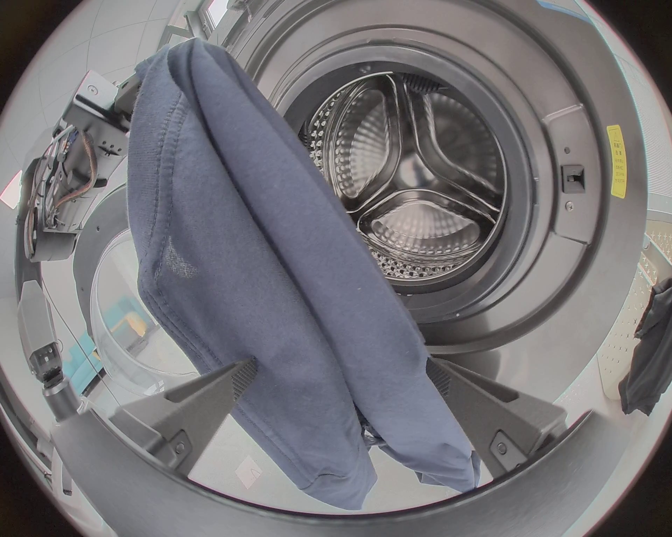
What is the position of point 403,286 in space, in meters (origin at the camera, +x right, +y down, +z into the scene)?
(0.111, 0.031, 0.286)

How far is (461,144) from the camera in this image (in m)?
0.281

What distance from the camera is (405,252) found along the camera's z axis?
19.53 inches

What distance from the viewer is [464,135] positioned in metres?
0.267

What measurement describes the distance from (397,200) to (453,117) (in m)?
0.237

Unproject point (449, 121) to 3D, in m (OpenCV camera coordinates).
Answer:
(0.233, -0.300, 0.267)

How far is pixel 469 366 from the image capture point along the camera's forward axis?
20.9cm

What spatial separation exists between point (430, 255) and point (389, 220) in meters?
0.151

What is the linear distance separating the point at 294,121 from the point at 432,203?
1.157ft

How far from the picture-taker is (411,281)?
0.937 feet

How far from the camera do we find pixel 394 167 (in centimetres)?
37.7

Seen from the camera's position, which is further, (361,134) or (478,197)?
(361,134)

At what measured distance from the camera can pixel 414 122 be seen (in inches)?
11.78

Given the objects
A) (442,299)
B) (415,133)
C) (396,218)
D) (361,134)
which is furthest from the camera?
(396,218)

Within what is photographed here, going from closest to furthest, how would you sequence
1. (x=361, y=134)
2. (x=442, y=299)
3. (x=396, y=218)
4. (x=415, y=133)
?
(x=442, y=299) → (x=415, y=133) → (x=361, y=134) → (x=396, y=218)

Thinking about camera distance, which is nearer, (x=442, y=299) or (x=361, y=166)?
(x=442, y=299)

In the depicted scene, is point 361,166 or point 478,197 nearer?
point 478,197

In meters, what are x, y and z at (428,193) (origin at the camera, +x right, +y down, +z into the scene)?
(0.218, -0.175, 0.378)

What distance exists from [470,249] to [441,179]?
186 millimetres

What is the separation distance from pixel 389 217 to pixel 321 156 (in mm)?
252

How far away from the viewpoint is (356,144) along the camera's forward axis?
412 millimetres

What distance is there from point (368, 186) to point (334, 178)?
0.108 m

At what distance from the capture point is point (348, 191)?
514 millimetres
